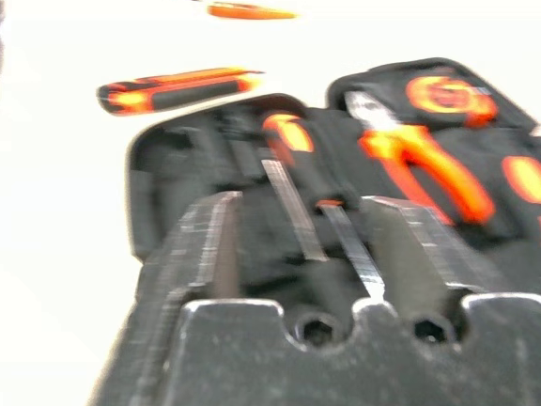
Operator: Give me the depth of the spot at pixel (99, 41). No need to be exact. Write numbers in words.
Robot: Three hundred eighty-one millimetres.
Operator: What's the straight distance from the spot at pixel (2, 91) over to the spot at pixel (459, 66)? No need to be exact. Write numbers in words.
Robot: Three hundred ninety-six millimetres.
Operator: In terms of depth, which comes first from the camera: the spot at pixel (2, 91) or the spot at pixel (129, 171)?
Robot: The spot at pixel (129, 171).
